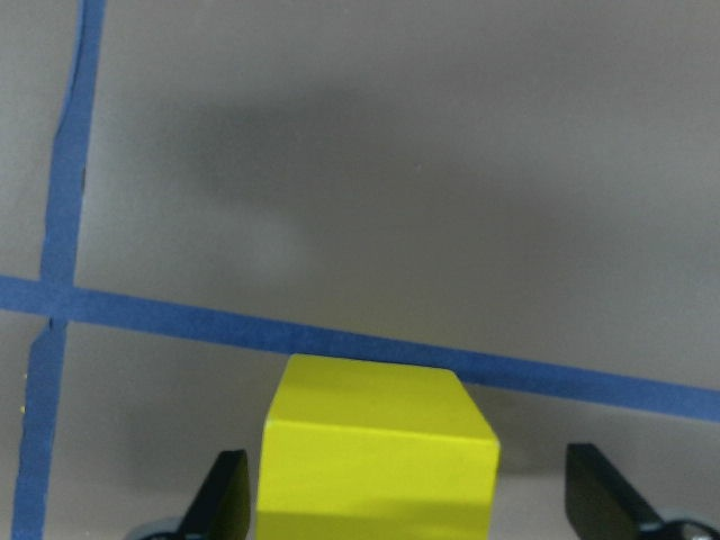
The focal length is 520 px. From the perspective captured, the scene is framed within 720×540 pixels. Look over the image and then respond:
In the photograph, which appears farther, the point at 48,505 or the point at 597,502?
the point at 48,505

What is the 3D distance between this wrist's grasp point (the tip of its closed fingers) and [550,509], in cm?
4.9

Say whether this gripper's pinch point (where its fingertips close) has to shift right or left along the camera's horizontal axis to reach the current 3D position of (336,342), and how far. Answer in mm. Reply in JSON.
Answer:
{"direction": "left", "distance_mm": 20}

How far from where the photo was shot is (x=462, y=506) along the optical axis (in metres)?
0.109

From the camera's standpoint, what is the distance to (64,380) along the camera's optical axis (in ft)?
0.506

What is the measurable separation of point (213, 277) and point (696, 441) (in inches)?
6.20

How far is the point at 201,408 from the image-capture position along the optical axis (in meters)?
0.157

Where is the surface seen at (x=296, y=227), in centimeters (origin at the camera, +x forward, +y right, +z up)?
(15.2, -1.9, 1.3)

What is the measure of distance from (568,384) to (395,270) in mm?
64

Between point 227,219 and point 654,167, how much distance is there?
0.126 meters

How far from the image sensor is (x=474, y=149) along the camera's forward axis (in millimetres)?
151

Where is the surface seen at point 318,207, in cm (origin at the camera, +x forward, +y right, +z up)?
(15.2, -1.3, 1.9)

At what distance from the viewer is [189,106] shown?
5.80 inches

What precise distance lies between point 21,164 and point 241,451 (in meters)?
0.102

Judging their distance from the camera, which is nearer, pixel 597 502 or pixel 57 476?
pixel 597 502

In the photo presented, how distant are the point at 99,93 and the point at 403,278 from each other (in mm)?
101

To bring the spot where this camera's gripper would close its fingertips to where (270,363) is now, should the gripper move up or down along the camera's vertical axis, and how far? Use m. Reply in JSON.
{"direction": "up", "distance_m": 0.030}

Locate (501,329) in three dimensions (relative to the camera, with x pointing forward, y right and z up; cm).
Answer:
(15.7, 4.2, -1.7)

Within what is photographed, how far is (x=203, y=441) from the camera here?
15.8 cm

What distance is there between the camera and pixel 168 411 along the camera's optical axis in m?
0.156

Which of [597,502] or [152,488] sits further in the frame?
[152,488]

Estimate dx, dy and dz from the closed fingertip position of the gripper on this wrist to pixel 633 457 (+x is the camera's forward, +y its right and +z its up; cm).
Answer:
(0.2, 7.2, 0.0)

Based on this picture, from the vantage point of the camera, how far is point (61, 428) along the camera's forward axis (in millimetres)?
156

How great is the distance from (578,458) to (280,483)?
78 millimetres

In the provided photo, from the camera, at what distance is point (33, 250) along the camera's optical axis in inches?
5.91
